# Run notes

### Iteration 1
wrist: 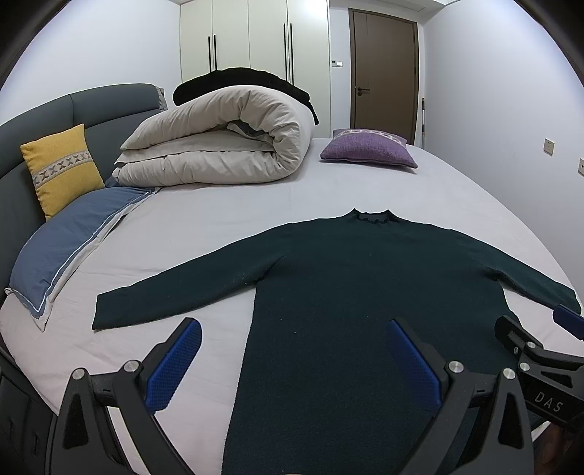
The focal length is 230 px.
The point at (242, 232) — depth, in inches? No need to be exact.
20

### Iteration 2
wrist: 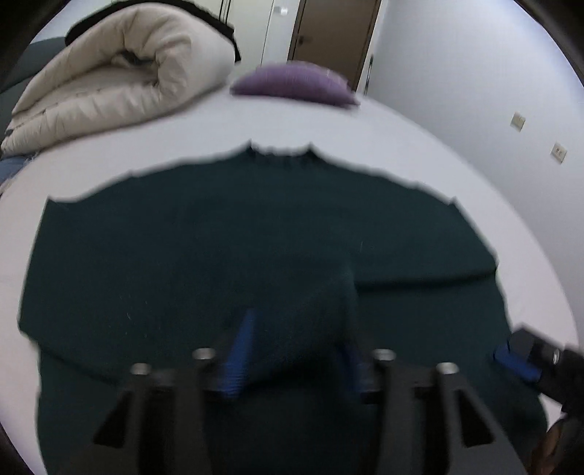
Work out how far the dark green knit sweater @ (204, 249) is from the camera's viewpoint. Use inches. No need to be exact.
7
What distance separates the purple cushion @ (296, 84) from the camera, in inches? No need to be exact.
23
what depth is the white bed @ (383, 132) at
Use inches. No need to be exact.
21
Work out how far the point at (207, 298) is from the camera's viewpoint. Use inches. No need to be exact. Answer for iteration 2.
6
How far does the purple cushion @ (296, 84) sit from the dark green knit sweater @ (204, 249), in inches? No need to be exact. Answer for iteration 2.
27

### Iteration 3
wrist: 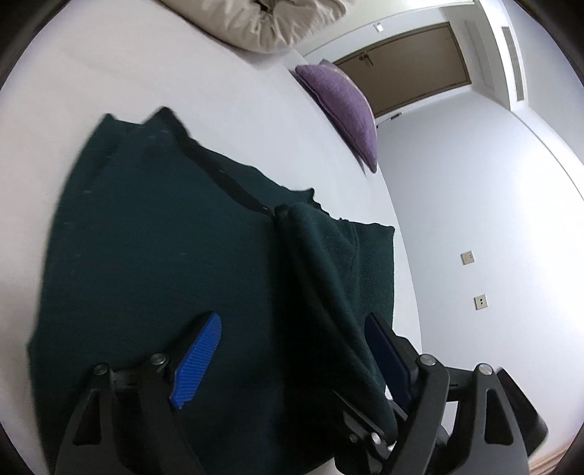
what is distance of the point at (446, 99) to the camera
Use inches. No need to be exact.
70
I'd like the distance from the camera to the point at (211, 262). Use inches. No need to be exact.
6
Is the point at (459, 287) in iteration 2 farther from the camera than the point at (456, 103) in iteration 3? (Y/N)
N
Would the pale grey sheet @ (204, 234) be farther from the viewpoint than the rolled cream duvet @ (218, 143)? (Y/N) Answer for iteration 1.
N
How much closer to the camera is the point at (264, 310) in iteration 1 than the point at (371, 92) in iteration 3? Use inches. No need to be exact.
63
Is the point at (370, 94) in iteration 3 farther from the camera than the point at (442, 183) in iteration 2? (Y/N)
Y
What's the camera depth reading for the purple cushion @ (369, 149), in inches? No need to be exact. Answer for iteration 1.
36
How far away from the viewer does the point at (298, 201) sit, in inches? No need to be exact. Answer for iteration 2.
9
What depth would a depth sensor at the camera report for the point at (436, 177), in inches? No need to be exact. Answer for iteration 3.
70
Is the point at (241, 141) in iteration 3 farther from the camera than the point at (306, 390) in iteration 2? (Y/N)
Y
